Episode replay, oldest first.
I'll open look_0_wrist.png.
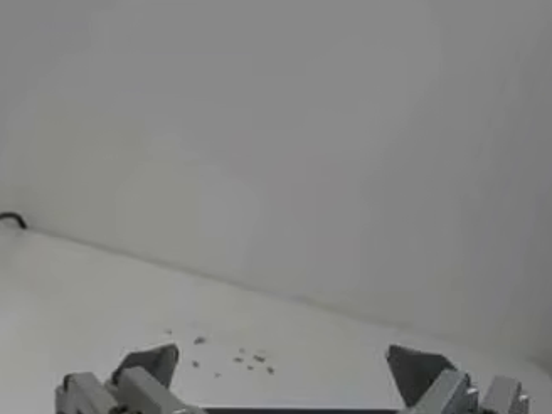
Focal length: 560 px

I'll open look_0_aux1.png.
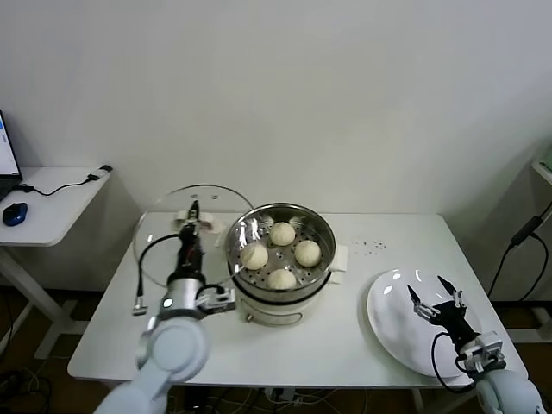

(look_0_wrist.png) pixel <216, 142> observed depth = 61.8cm.
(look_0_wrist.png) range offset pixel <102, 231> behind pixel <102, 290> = 11.3cm.
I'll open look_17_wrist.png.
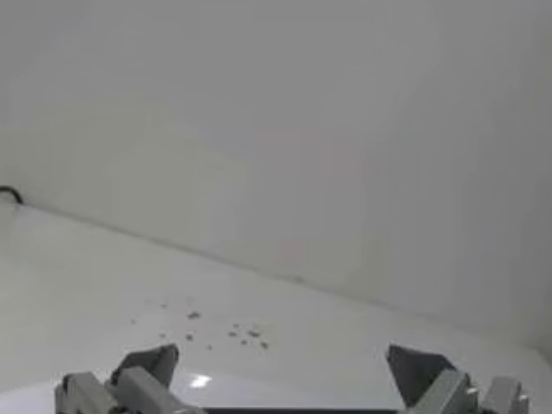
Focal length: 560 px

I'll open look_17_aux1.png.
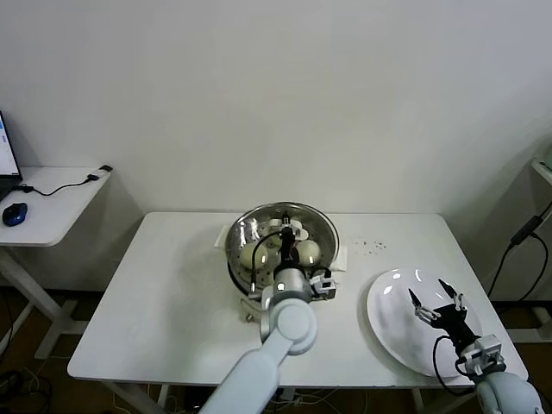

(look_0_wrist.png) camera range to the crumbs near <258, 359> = 47.9cm.
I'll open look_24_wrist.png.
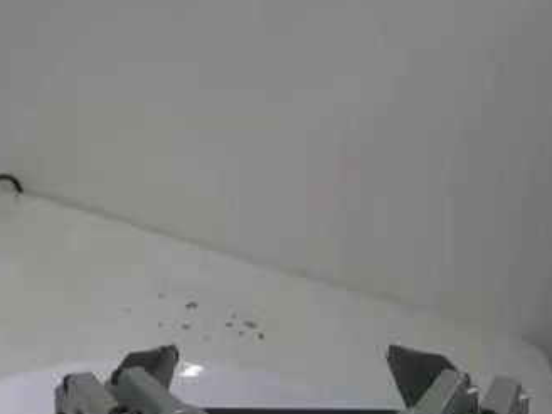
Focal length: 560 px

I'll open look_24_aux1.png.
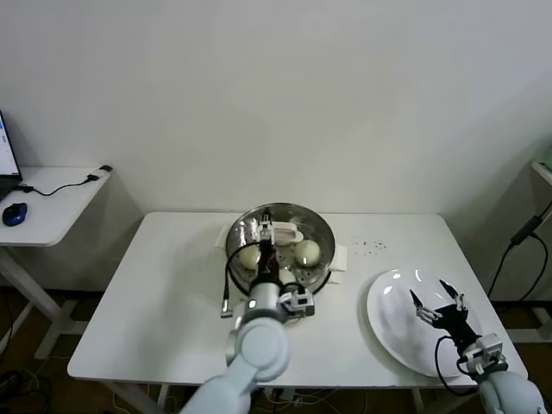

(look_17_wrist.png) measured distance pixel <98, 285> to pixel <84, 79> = 26.1cm.
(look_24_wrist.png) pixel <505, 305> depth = 59.4cm.
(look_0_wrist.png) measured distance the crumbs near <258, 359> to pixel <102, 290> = 18.1cm.
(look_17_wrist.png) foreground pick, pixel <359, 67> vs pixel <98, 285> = Pixel <98, 285>.
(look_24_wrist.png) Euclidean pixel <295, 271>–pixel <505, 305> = 22.7cm.
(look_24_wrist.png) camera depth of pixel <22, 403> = 27.4cm.
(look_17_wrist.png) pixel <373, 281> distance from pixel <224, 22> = 32.1cm.
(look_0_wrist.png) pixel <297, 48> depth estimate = 58.5cm.
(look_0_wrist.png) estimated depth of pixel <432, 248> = 59.5cm.
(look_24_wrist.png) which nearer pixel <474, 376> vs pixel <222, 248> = Pixel <474, 376>.
